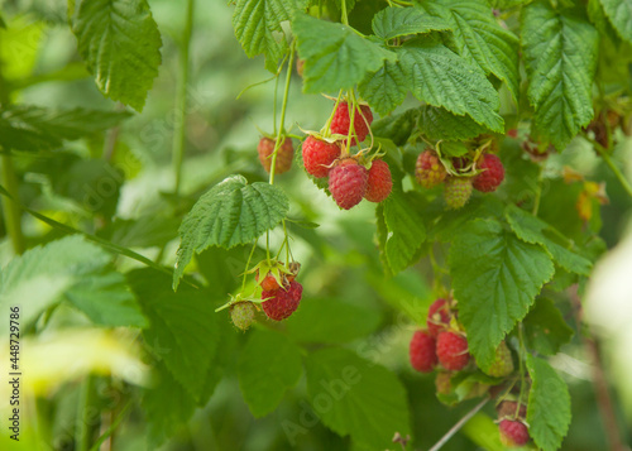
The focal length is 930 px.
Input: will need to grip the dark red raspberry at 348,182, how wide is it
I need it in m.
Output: My estimate is 0.019 meters.
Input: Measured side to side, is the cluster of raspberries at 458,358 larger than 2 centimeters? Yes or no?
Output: Yes
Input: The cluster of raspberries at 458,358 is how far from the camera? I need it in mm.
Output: 413 millimeters.
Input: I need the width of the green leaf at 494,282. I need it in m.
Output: 0.038 meters or so.
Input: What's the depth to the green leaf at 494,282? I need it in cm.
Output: The camera is 39.1 centimeters from the green leaf at 494,282.
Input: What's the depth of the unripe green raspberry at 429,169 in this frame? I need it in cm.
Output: It's about 38.4 centimeters away.
